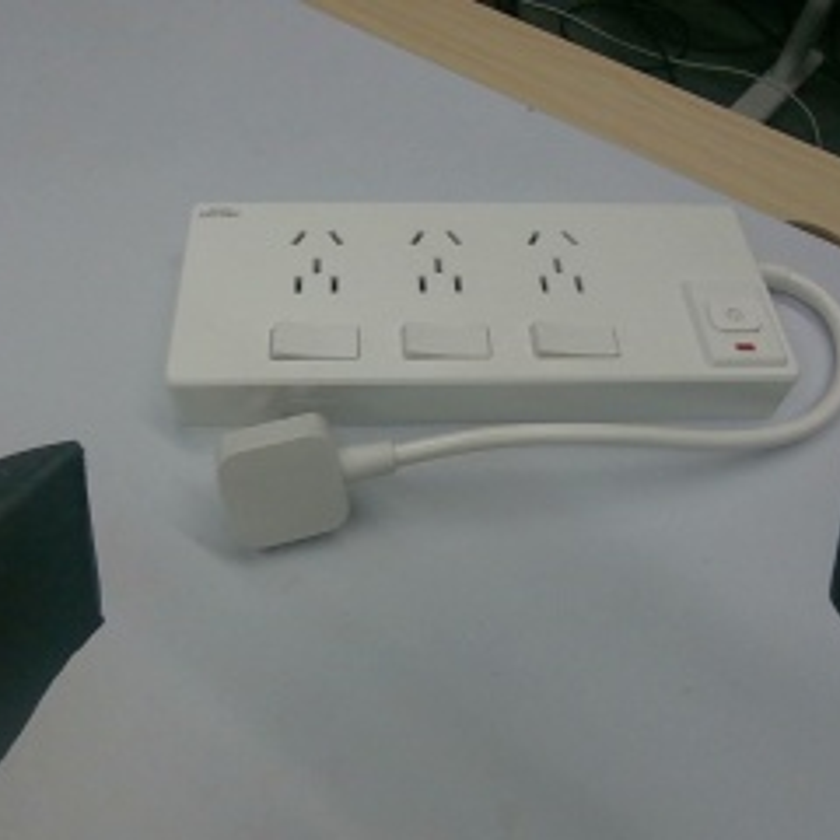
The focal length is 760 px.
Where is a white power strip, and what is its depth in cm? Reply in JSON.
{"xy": [467, 313], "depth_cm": 26.6}
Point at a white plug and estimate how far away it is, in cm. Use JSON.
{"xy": [281, 481], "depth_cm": 22.3}
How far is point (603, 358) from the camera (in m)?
0.26
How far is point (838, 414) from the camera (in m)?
0.28
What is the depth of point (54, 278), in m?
0.30
